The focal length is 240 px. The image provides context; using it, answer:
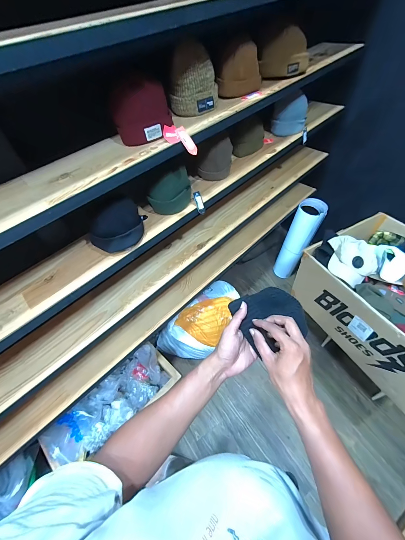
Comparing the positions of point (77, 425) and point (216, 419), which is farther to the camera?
point (216, 419)

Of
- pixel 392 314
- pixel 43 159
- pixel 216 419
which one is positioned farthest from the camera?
pixel 216 419

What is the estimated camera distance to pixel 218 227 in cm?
104.9

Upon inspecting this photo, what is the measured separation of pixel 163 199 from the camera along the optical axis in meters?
0.737

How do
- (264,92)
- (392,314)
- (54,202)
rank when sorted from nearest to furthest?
(54,202)
(264,92)
(392,314)

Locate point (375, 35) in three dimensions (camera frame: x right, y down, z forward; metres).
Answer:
(0.767, -1.041, 1.072)

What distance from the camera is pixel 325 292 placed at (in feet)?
3.355

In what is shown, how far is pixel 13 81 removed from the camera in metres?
0.489

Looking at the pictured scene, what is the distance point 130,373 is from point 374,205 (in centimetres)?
164.9

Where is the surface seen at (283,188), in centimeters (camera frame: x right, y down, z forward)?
(39.2, -39.6, 116.9)

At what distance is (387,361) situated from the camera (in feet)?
2.885

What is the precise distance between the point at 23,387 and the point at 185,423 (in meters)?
0.591

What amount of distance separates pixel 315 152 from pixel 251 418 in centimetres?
150.4

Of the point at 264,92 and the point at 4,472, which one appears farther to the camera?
the point at 4,472

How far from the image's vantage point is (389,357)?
33.97 inches

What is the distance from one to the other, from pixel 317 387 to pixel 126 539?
1.487 m

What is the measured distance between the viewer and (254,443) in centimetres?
125.2

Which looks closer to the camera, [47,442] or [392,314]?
[392,314]

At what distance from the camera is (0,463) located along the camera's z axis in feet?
2.629

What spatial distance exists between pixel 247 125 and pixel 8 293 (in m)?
0.941

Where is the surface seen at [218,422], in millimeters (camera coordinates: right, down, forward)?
(88, 832, 1315)

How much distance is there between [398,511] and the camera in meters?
1.047

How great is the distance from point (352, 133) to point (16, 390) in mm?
1872
